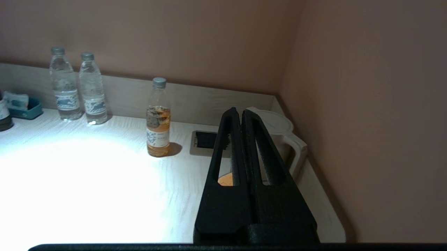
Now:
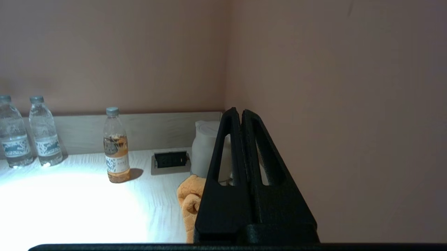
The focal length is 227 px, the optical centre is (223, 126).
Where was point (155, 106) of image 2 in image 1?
[204, 79]
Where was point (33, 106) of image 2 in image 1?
[83, 63]
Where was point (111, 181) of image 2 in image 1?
[149, 153]
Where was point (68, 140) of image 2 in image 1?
[113, 101]
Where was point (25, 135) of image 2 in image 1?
[75, 90]
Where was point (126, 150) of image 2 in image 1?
[168, 124]
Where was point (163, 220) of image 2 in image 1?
[195, 211]
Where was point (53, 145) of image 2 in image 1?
[100, 105]
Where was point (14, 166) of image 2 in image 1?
[65, 119]
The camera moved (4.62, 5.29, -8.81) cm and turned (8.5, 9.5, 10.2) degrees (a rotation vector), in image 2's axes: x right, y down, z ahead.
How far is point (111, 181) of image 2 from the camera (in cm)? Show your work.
Same point in image 1: (149, 153)
Lens distortion: small
Without the rotation = (149, 153) rotated by (-8.5, -9.5, -10.2) degrees = (111, 209)
Parallax in y = 209 - 181 = 28 px
Pixels from centre = 209 - 126 = 83 px
Depth = (focal length * move down - pixels from centre * move ahead) / parallax = (227 * 5.29 - 83 * (-8.81)) / 28 = (1200.83 - (-731.23)) / 28 = 1932.06 / 28 = 69.0 cm
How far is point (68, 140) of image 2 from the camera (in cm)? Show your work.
Same point in image 1: (113, 101)
Lens distortion: small
Without the rotation = (113, 101) rotated by (-8.5, -9.5, -10.2) degrees = (62, 159)
Parallax in y = 159 - 140 = 19 px
Pixels from centre = 159 - 126 = 33 px
Depth = (focal length * move down - pixels from centre * move ahead) / parallax = (227 * 5.29 - 33 * (-8.81)) / 19 = (1200.83 - (-290.73)) / 19 = 1491.56 / 19 = 78.5 cm
